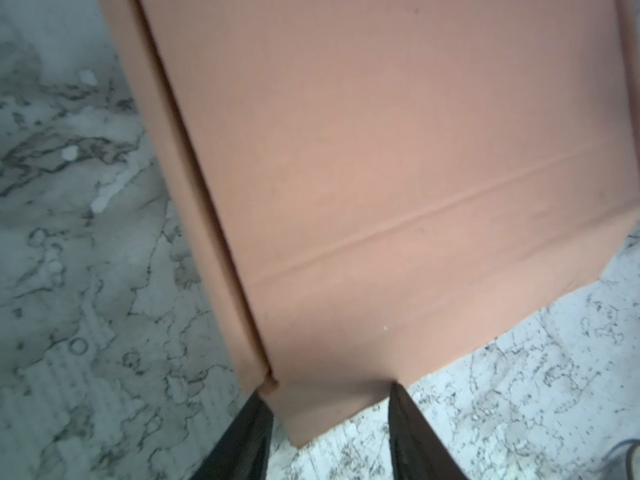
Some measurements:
Checking point (456, 278) against point (562, 353), the farther from the camera turns out to be point (562, 353).
The range from the camera to point (398, 197) is 65mm.
Depth-wise, of point (303, 148) and point (78, 141), the nearer is point (303, 148).
The estimated depth of point (102, 72) from the camera is 89mm.
Along the camera's viewing axis, point (595, 93) is 79mm out.
